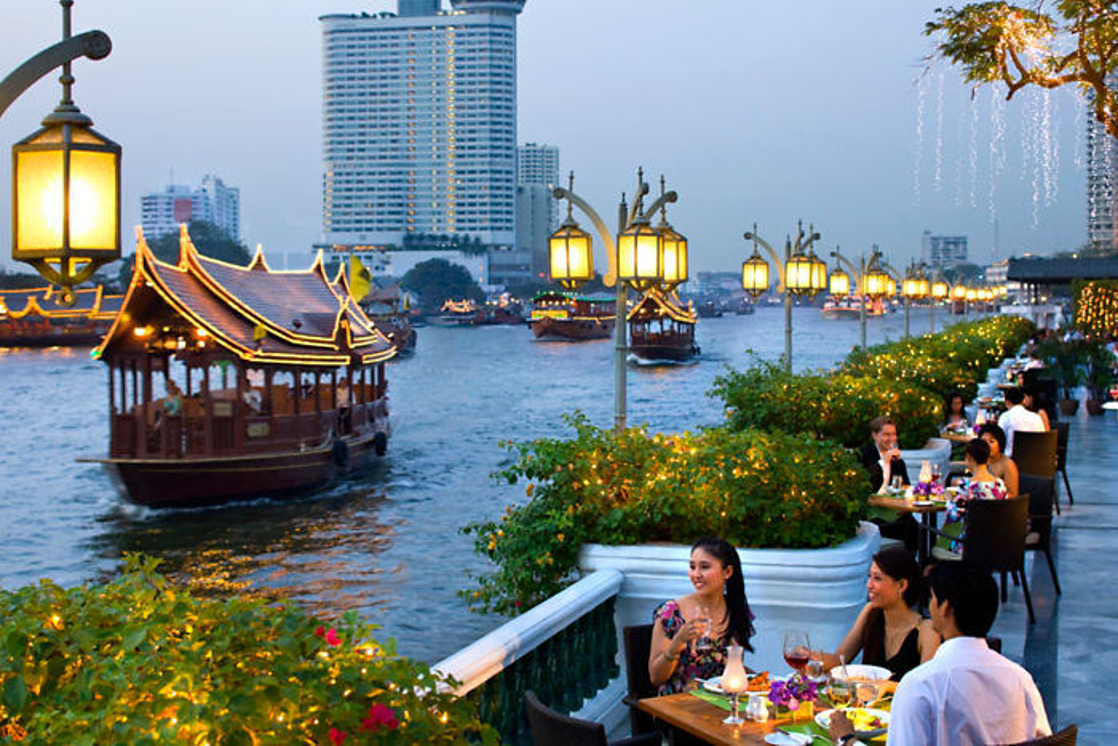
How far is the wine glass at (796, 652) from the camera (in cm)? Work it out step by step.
Edge pixels: (797, 630), (797, 672)
True size ≈ 15.9 cm
Size in the image = 672 - 630 = 42 px
Focal length ≈ 1250 px
Distance = focal length · true size / size in the image = 1250 · 15.9 / 42 = 473.2 cm
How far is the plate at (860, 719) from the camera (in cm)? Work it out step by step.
Edge pixels: (813, 719), (887, 725)
True size ≈ 26.3 cm
Size in the image = √((887 - 813)² + (725 - 719)²) = 74 px
Distance = focal length · true size / size in the image = 1250 · 26.3 / 74 = 444.3 cm
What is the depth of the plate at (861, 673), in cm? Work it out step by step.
Edge pixels: (830, 674), (892, 674)
True size ≈ 24.7 cm
Size in the image = 892 - 830 = 62 px
Distance = focal length · true size / size in the image = 1250 · 24.7 / 62 = 498.0 cm
